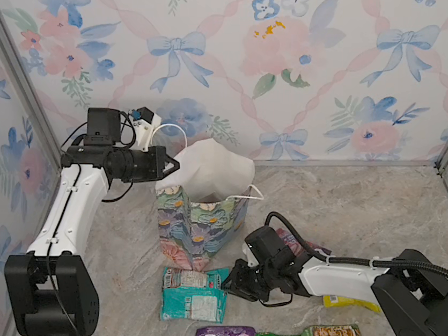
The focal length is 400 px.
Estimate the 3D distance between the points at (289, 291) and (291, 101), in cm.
58.1
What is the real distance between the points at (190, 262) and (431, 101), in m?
0.789
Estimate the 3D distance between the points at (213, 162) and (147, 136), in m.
0.176
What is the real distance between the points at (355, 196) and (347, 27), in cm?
45.8
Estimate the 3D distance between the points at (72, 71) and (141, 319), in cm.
64.7
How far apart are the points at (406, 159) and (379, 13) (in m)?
0.503
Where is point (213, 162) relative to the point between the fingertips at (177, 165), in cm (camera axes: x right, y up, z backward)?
7.7, 0.8, -3.2
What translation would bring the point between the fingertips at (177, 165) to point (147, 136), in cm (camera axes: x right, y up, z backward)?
-5.1, 5.0, 8.2
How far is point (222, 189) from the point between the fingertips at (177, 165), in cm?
18.4
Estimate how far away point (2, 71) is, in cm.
97.0
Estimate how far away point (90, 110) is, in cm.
70.0
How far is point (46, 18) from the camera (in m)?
0.918
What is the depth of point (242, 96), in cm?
109.6
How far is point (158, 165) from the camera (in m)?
0.777
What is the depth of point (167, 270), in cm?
96.3
